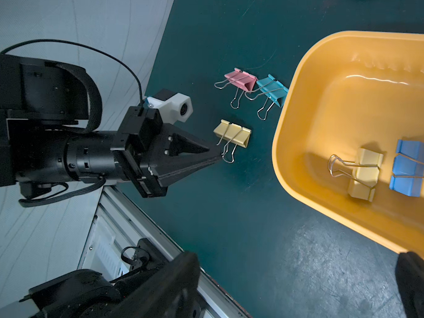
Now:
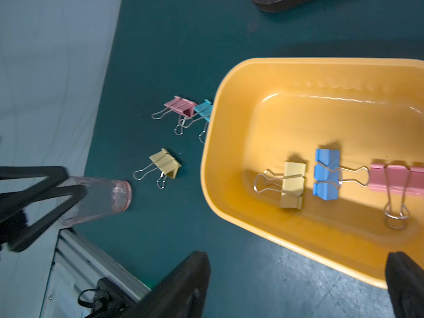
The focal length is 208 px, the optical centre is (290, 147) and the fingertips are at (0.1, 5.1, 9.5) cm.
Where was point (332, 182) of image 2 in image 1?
[417, 177]
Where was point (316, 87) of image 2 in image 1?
[407, 72]
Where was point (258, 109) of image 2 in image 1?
[331, 89]
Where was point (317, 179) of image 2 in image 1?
[396, 172]
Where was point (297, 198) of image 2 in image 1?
[369, 189]
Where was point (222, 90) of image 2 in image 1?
[305, 63]
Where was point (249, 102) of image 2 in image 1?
[325, 81]
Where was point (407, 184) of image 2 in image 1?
out of view
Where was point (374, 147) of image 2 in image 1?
out of view
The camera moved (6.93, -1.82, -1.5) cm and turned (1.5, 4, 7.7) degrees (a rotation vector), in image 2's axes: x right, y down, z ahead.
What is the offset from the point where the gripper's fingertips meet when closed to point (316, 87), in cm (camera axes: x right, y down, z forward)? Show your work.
In image 1: (407, 72)
Lens distortion: small
With the camera's turn undone = (407, 72) rotated by (-1.5, -4, -7.7) degrees = (378, 67)
Shift in x = 378 - 316 = 62 px
Pixels from centre = 378 - 290 = 88 px
Depth = (focal length × move right - pixels from centre × move ahead) / shift = (208 × 6.93 - 88 × (-1.5)) / 62 = (1441.44 - (-132)) / 62 = 1573.44 / 62 = 25.4 cm
Right of the camera ≈ 3.1 cm
Down from the camera ≈ -6.7 cm
Offset = (right, down, depth) - fingertips = (3.1, -6.7, 25.4) - (0.1, 5.1, 9.5) = (3.0, -11.8, 15.9) cm
Between the fingers? no
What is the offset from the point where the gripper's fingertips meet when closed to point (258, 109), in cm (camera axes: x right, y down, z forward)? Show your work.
In image 1: (331, 89)
Lens distortion: small
With the camera's turn undone = (331, 89) rotated by (-1.5, -4, -7.7) degrees = (308, 91)
Shift in x = 308 - 258 = 50 px
Pixels from centre = 308 - 290 = 18 px
Depth = (focal length × move right - pixels from centre × move ahead) / shift = (208 × 6.93 - 18 × (-1.5)) / 50 = (1441.44 - (-27)) / 50 = 1468.44 / 50 = 29.4 cm
Right of the camera ≈ -4.5 cm
Down from the camera ≈ -5.0 cm
Offset = (right, down, depth) - fingertips = (-4.5, -5.0, 29.4) - (0.1, 5.1, 9.5) = (-4.6, -10.1, 19.9) cm
Between the fingers? no
